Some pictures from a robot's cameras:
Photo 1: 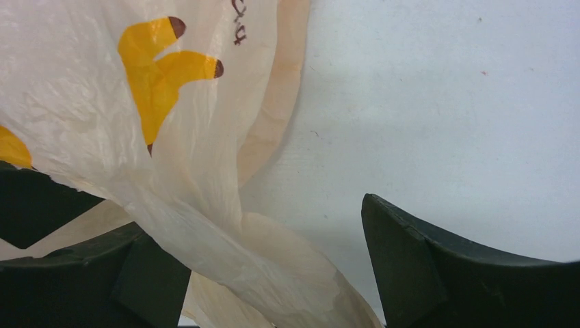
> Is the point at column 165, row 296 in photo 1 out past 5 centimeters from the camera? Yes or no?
yes
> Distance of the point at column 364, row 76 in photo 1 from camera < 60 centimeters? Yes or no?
yes
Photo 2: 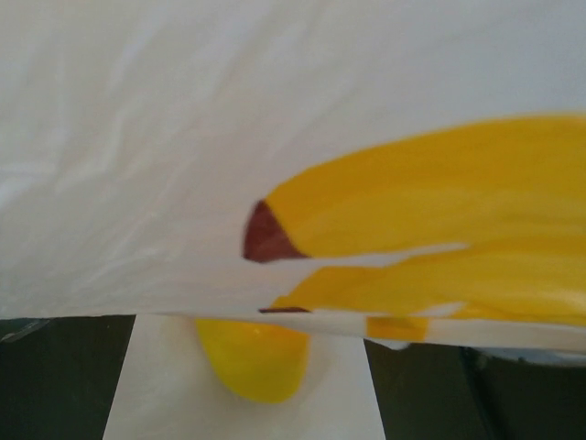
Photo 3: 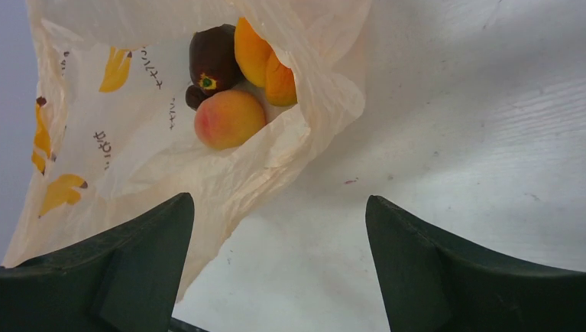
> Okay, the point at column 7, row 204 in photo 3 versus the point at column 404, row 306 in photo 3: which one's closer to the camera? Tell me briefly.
Should be the point at column 404, row 306 in photo 3.
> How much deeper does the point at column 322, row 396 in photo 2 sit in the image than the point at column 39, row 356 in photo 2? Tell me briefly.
About 13.0 centimeters further away.
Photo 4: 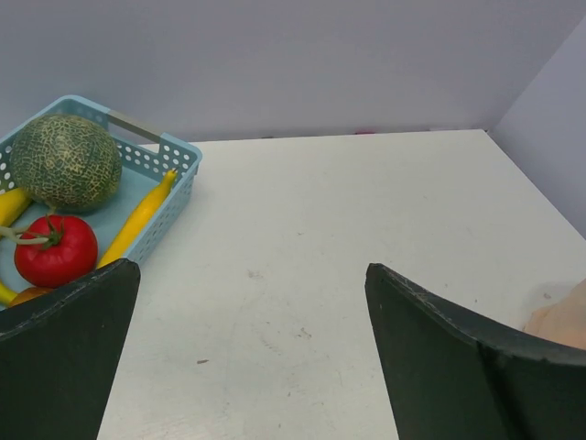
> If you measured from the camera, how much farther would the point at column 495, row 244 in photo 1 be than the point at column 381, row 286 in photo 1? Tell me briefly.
14.0 centimeters behind.
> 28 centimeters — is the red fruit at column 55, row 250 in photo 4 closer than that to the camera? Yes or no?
no
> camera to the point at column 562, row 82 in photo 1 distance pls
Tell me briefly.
Approximately 27.8 centimeters.
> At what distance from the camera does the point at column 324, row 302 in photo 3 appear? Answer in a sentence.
It's 33.9 centimeters away.
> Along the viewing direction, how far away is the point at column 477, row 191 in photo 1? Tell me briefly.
Approximately 26.7 centimeters.
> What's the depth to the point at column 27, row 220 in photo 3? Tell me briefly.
Looks like 22.8 centimeters.
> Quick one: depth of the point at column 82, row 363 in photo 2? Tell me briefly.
Approximately 9.9 centimeters.
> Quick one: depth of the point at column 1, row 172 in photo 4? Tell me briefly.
Approximately 44.1 centimeters.
